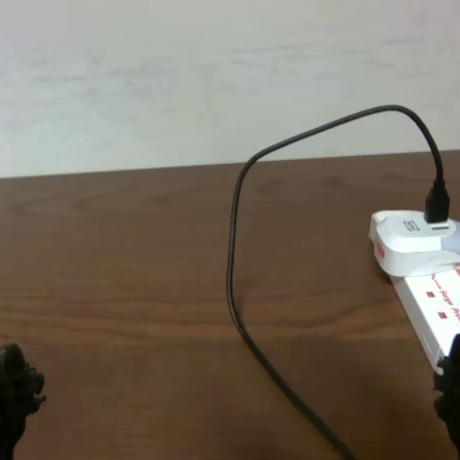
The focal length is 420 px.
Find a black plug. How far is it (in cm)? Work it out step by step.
Pixel: (437, 203)
Opposite edges: (435, 222), (439, 180)
Size in the image = √((439 - 435)² + (222 - 180)²) = 42 px
Physical size ≈ 3.3 cm
Depth = focal length × physical size / size in the image = 420 × 3.3 / 42 = 33.0 cm
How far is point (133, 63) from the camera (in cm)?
54.6
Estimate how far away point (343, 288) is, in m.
0.357
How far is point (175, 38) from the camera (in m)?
0.529
